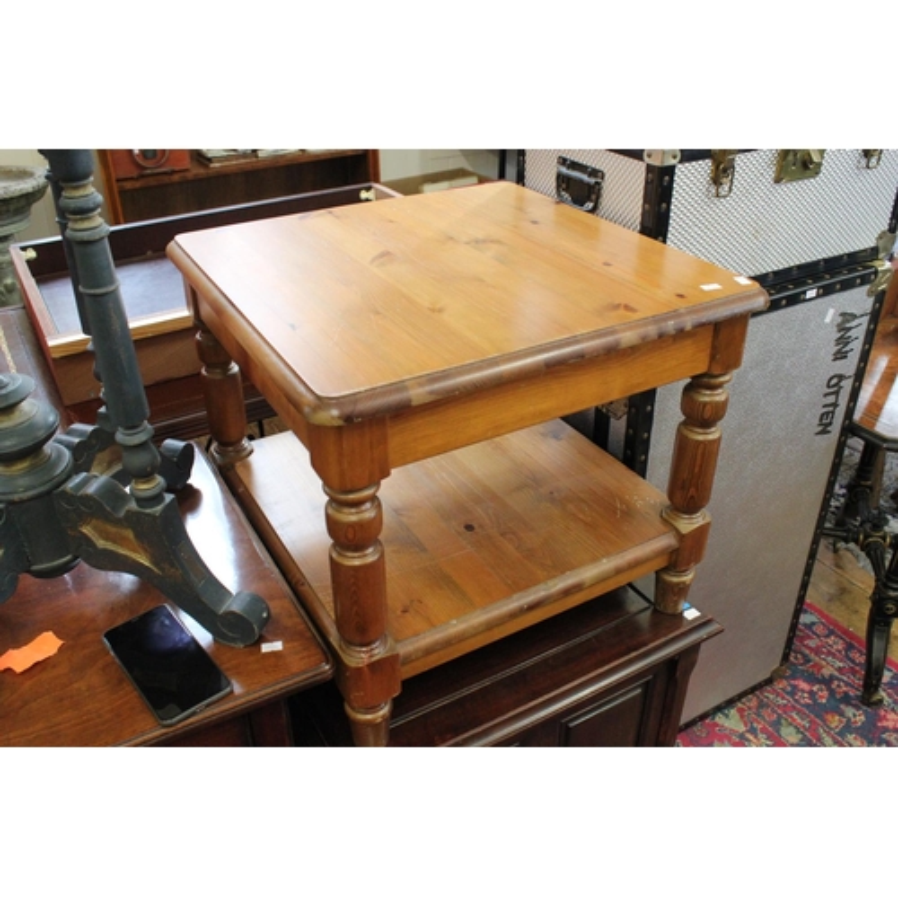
If the wooden table top near [442, 295] and the lower shelf of table near [469, 536] were placed side by side, the bigger would be the wooden table top.
The camera's distance to the black smartphone near [166, 665] comes out to 1.55 m.
The real width of the black smartphone near [166, 665] is roughly 0.09 m.
